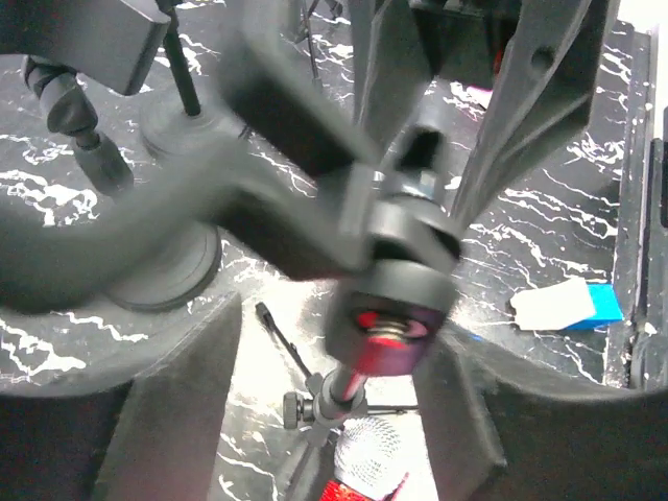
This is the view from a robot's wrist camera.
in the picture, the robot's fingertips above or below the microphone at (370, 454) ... above
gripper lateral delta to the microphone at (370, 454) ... right by 3.1 centimetres
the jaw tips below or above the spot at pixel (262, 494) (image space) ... above
